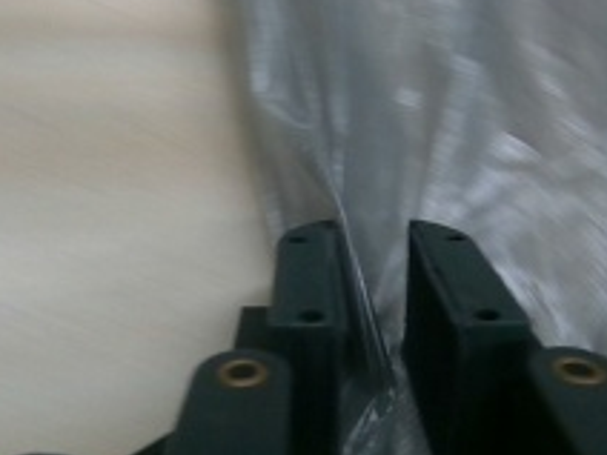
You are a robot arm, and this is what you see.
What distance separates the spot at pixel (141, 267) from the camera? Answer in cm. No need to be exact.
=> 13 cm
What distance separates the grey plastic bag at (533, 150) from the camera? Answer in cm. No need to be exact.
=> 14 cm
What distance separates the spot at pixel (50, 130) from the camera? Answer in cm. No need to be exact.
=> 13 cm
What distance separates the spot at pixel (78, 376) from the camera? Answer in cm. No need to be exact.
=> 12 cm
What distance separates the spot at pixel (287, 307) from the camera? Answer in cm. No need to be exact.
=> 8 cm
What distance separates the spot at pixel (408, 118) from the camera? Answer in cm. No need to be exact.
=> 13 cm
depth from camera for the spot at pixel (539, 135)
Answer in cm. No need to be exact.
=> 14 cm
